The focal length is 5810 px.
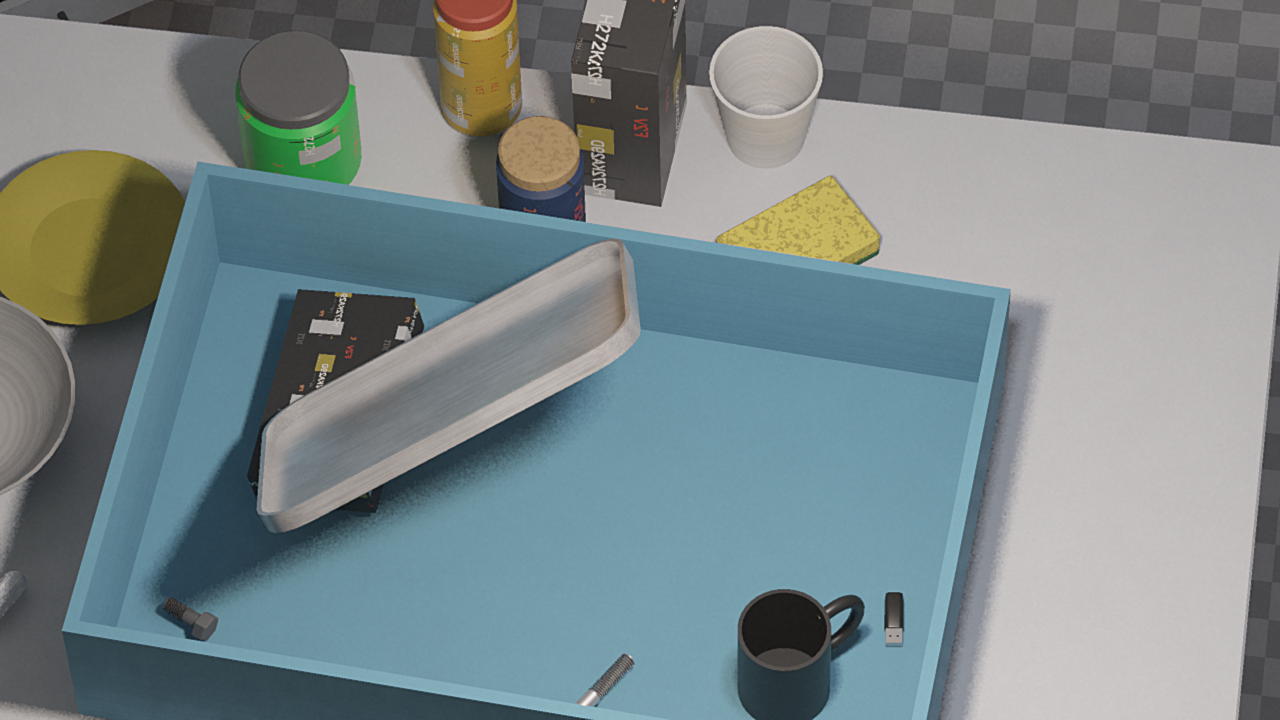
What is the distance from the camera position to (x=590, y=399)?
4.256 metres

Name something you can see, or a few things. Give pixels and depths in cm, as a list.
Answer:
- box (629, 96): 423.3 cm
- bolt (192, 618): 414.6 cm

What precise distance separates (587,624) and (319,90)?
45.1 cm

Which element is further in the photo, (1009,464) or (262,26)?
(262,26)

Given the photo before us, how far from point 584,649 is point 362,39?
1.435 metres

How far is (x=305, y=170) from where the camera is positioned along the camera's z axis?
431.0cm

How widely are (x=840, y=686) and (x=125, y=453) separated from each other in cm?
53.3

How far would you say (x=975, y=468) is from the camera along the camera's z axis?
408.2 cm

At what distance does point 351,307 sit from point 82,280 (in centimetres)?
21.5

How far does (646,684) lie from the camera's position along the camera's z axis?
4.128m

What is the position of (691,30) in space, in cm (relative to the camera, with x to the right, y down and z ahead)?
(4.8, -31.0, 546.6)

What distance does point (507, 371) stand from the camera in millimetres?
4050

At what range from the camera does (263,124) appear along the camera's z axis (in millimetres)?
4277

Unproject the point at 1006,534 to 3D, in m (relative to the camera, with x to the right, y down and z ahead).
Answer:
(0.265, 0.126, 4.192)

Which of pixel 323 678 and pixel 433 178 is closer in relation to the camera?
pixel 323 678

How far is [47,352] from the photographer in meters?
4.254

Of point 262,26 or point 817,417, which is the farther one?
point 262,26

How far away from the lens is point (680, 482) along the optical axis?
4217 millimetres
